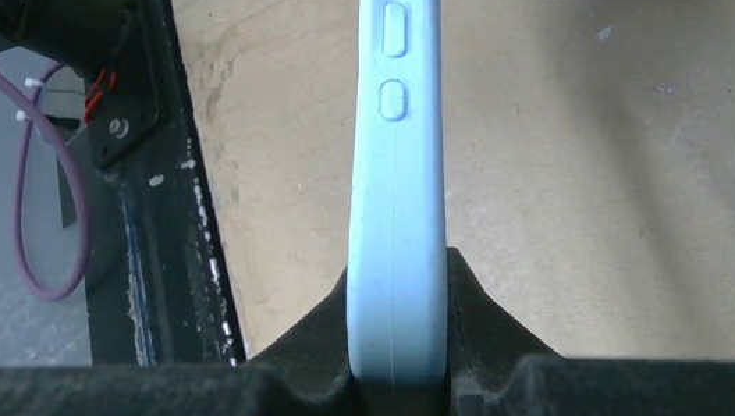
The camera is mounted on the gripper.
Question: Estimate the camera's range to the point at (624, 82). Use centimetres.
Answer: 23.4 cm

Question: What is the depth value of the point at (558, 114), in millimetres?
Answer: 248 mm

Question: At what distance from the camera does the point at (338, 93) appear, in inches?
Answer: 12.8 in

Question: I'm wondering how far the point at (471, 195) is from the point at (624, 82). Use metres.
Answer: 0.079 m

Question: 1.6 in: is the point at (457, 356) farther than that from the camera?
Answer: yes

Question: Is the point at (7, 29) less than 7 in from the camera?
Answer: no

